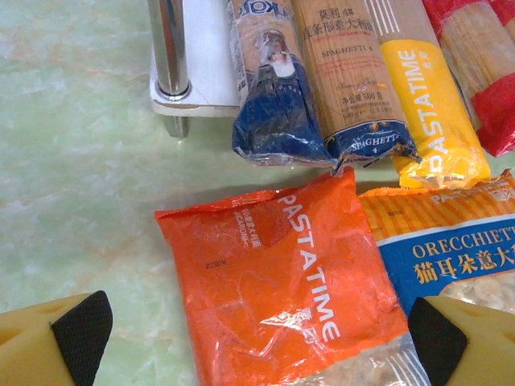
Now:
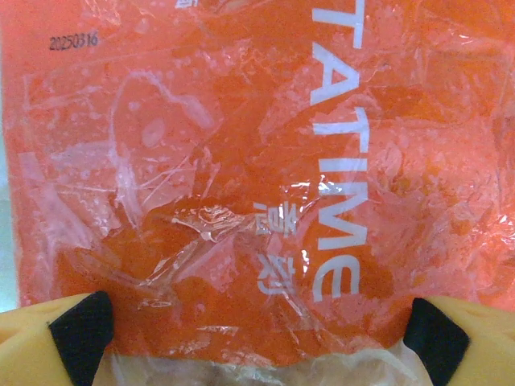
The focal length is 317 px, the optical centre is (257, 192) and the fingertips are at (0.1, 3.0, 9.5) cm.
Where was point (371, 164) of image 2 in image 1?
[327, 286]
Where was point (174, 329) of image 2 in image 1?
[277, 370]
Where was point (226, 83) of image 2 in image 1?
[277, 270]
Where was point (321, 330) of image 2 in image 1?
[331, 353]
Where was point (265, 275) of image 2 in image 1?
[306, 337]
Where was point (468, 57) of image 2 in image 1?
[349, 238]
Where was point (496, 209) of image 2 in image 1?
[378, 290]
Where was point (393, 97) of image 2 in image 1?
[328, 260]
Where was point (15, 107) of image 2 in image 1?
[196, 293]
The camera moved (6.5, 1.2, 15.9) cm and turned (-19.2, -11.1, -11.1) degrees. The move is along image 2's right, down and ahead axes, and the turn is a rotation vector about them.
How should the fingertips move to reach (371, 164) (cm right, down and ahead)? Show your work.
Match in image 1: (327, 286)
Lens distortion: small
Corrected for the turn = (327, 286) rotated by (19.2, 11.1, 11.1) degrees = (380, 197)
Parallax in y = 197 − 164 = 33 px
Pixels from centre = 197 − 192 = 5 px
Depth = (focal length × move down − pixels from centre × move ahead) / parallax = (317 × 1.2 − 5 × 15.9) / 33 = (380.4 − 79.5) / 33 = 300.9 / 33 = 9.1 cm
Right of the camera = (x − centre x) × depth / focal length = (371 − 257) × 9.1 / 317 = 3.3 cm
Down from the camera = (y − centre y) × depth / focal length = (164 − 192) × 9.1 / 317 = -0.8 cm
From the fingertips = (right, down, depth) − fingertips = (3.3, -0.8, 9.1) − (0.1, 3.0, 9.5) = (3.2, -3.8, -0.4) cm
Is that point where the fingertips would close? no
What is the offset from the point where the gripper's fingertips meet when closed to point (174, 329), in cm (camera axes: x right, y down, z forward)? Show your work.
Match in image 1: (277, 370)
Lens distortion: small
Corrected for the turn = (277, 370) rotated by (19.2, 11.1, 11.1) degrees = (312, 257)
Parallax in x = 312 − 174 = 138 px
Pixels from centre = 312 − 257 = 55 px
Depth = (focal length × move right − pixels from centre × move ahead) / parallax = (317 × 6.5 − 55 × 15.9) / 138 = (2060.5 − 874.5) / 138 = 1186 / 138 = 8.6 cm
Right of the camera = (x − centre x) × depth / focal length = (174 − 257) × 8.6 / 317 = -2.3 cm
Down from the camera = (y − centre y) × depth / focal length = (329 − 192) × 8.6 / 317 = 3.7 cm
From the fingertips = (right, down, depth) − fingertips = (-2.3, 3.7, 8.6) − (0.1, 3.0, 9.5) = (-2.4, 0.7, -0.9) cm
Is that point where the fingertips would close? maybe
